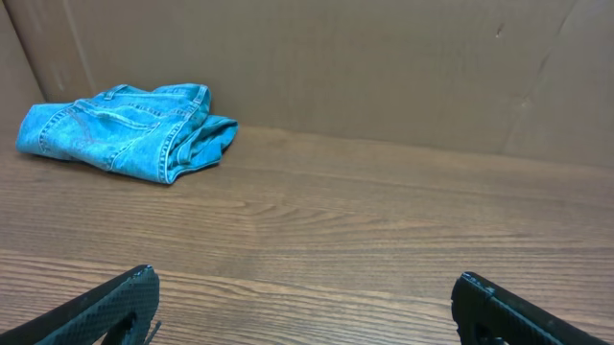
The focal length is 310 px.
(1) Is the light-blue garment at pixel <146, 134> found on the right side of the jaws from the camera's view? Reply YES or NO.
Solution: NO.
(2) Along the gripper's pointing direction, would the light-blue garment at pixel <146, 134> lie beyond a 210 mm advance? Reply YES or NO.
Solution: YES.
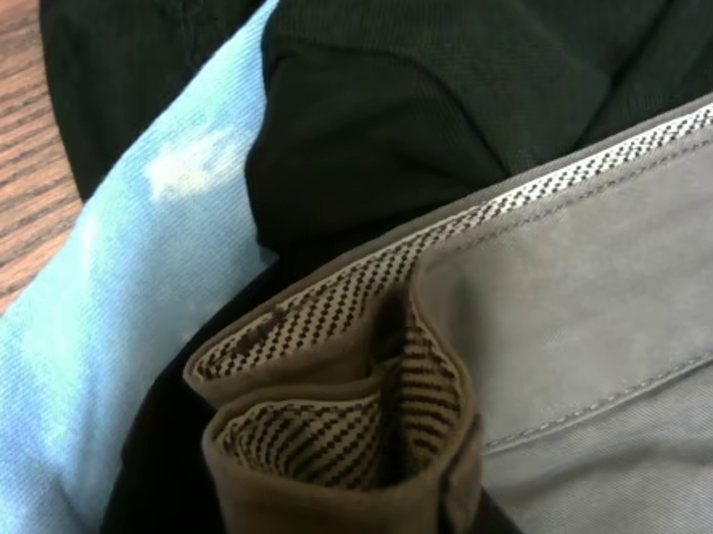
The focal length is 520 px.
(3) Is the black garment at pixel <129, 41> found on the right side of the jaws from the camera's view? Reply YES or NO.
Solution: NO.
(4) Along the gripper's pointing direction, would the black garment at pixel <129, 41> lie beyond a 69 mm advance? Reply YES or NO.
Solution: NO.
